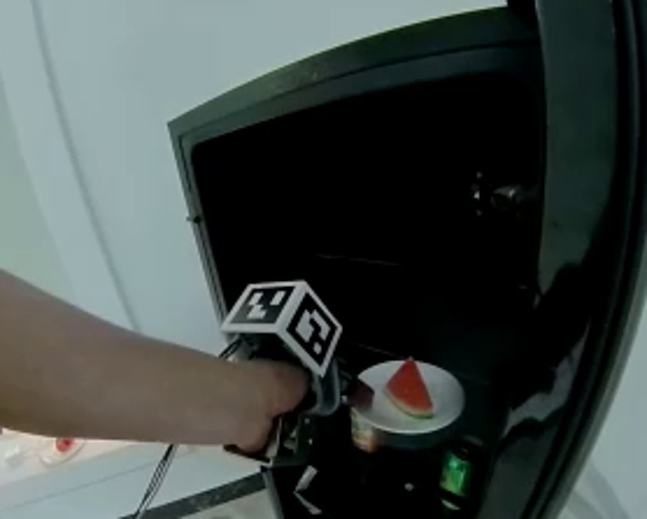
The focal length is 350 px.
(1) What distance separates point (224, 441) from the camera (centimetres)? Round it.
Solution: 25
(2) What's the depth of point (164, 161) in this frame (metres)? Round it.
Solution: 0.73
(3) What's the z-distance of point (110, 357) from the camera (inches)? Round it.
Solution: 8
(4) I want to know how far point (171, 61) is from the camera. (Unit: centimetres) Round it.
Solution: 70
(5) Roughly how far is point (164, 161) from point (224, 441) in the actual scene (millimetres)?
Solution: 654
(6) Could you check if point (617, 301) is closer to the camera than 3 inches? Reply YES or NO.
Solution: NO
